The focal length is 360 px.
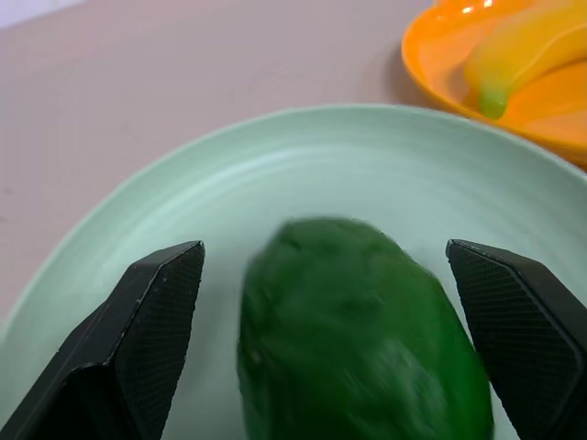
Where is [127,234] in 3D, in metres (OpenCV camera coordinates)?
(-0.069, 0.005, 0.149)

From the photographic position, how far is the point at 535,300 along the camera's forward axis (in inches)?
2.64

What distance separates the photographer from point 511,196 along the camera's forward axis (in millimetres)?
132

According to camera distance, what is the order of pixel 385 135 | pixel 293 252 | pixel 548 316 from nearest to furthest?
pixel 548 316, pixel 293 252, pixel 385 135

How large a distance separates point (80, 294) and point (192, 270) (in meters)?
0.07

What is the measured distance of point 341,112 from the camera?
6.55 inches

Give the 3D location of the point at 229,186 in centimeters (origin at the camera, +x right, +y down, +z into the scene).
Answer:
(-2.9, -1.7, 16.6)

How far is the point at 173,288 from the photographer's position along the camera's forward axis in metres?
0.08

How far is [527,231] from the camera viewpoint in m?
0.12

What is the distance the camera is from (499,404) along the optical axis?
8.8 centimetres

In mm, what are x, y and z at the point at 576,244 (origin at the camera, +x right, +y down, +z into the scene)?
(91, 7, 114)

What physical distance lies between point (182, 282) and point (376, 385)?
0.158ft

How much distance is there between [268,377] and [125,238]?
10.2 centimetres

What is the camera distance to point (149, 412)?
2.63 inches

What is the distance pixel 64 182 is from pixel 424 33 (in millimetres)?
229

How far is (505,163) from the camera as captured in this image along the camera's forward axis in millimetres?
135

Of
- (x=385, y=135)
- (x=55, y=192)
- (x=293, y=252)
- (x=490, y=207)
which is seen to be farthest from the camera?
(x=55, y=192)

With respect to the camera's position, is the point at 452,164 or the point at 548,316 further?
the point at 452,164

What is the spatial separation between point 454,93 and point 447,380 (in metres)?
0.17

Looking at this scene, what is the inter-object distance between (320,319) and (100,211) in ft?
0.46

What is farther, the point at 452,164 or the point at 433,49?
the point at 433,49

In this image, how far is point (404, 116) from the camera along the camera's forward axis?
0.16 metres

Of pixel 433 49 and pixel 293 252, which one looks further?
pixel 433 49
